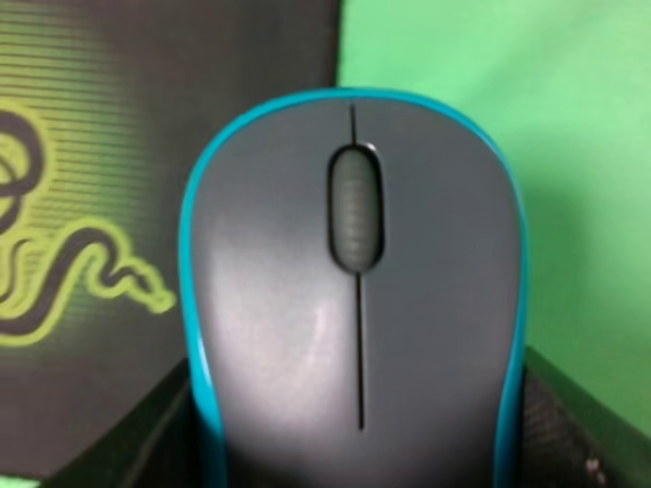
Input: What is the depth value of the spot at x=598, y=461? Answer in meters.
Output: 0.091 m
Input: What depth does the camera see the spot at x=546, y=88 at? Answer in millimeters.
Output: 205 mm
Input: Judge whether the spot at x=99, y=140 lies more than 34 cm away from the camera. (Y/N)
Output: N
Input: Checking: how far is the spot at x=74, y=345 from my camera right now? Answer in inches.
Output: 9.3 in
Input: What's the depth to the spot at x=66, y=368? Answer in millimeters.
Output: 238 mm
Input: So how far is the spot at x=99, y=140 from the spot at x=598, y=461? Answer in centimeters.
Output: 19.1 cm
